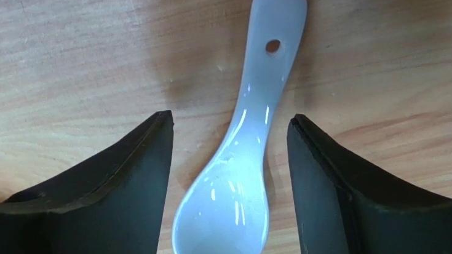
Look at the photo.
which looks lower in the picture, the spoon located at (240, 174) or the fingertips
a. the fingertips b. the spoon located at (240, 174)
b
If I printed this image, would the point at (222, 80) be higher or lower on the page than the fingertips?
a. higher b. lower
a
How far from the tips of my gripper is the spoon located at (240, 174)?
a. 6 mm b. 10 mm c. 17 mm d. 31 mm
d
